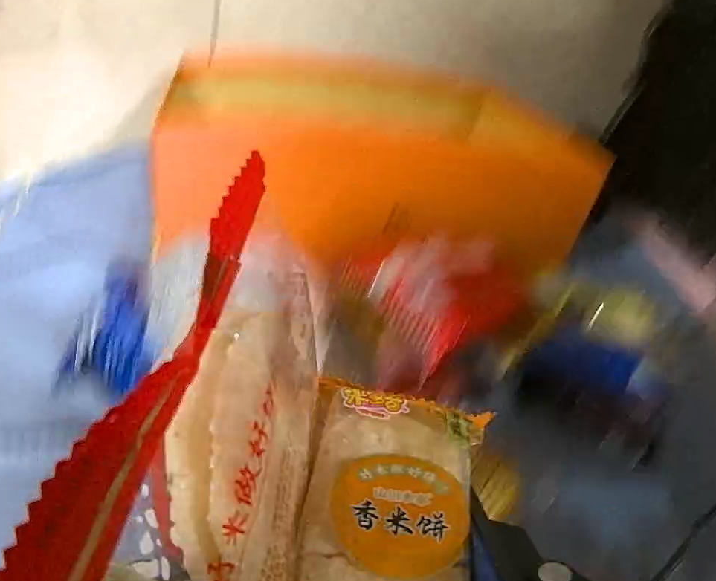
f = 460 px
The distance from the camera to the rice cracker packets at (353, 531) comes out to 84mm.
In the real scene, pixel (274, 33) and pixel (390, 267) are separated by 297mm, point to point.
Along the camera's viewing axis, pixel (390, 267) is 257mm out.
